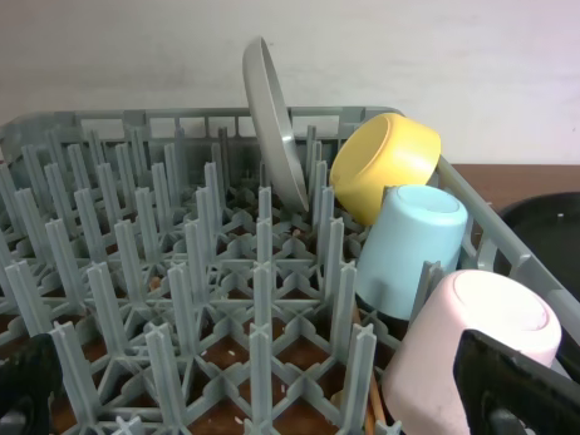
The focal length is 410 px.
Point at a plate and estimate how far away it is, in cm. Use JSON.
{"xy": [274, 122], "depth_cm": 34.0}
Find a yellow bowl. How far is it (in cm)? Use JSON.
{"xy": [387, 166], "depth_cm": 36.5}
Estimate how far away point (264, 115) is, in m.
0.34
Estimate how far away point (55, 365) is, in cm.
9.4
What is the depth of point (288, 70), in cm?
57.1
